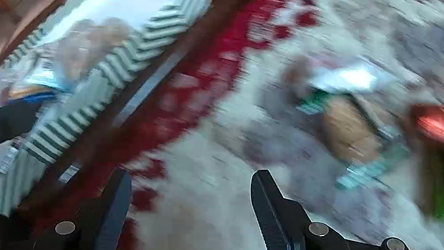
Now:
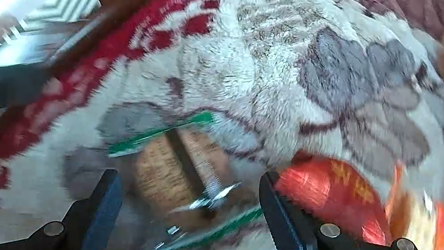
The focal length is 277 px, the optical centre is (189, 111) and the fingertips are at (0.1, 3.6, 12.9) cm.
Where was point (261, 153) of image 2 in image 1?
[388, 107]
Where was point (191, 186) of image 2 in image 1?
[368, 128]
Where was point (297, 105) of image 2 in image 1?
[400, 73]
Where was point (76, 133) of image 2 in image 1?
[238, 111]
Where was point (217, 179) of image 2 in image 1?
[382, 122]
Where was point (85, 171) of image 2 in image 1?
[266, 140]
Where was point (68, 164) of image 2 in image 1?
[247, 136]
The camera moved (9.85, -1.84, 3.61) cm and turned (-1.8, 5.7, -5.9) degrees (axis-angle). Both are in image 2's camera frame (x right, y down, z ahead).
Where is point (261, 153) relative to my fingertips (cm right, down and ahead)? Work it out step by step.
Same point in image 1: (388, 107)
Lens distortion: too large to triangulate
Depth: about 15.9 cm
Right of the camera: about 4.3 cm
Down from the camera: about 2.5 cm
From the fingertips = (right, down, depth) - fingertips = (4.3, 2.5, 15.9) - (0.1, 3.6, 12.9) = (4.2, -1.1, 3.0) cm
If I closed now, would that point be between the fingertips? no
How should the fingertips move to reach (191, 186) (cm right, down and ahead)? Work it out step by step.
Same point in image 1: (368, 128)
Lens distortion: too large to triangulate
Depth: about 12.8 cm
Right of the camera = (x - centre x) * depth / focal length = (191 - 189) * 12.8 / 277 = 0.1 cm
Down from the camera = (y - centre y) * depth / focal length = (186 - 111) * 12.8 / 277 = 3.5 cm
From the fingertips = (right, down, depth) - fingertips = (0.1, 3.5, 12.8) - (0.1, 3.6, 12.9) = (0.0, -0.1, -0.1) cm
If I closed now, would that point be between the fingertips? yes
